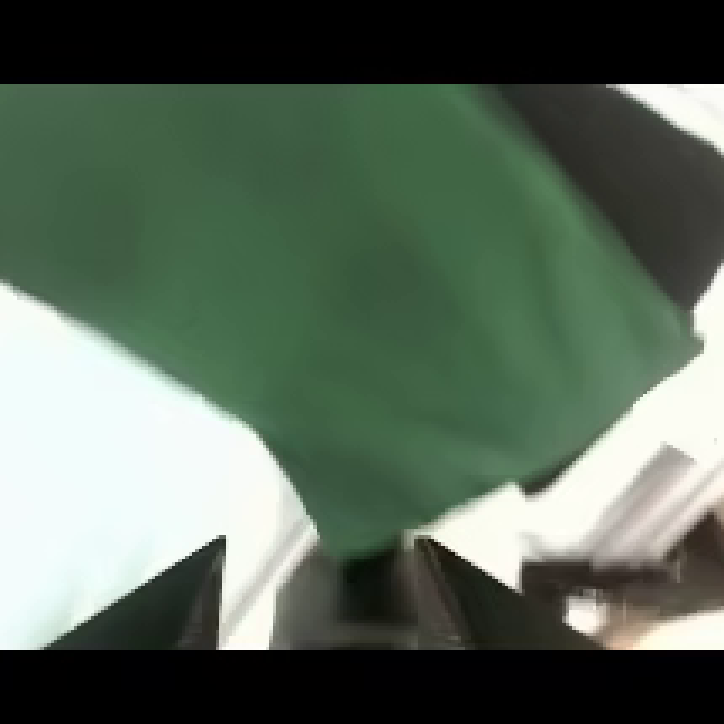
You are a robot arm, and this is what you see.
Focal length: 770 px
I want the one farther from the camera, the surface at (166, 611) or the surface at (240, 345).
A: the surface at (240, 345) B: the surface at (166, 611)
A: the surface at (240, 345)
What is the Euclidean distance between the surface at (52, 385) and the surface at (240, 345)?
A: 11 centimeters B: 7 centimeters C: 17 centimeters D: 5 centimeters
A: 11 centimeters
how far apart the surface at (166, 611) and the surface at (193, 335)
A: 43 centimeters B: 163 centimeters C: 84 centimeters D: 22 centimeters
D: 22 centimeters
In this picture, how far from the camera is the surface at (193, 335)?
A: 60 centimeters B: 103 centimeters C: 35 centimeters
C: 35 centimeters
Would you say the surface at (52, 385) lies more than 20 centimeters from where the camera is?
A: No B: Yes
B: Yes
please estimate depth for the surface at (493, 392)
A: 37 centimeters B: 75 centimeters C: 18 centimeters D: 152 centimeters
A: 37 centimeters
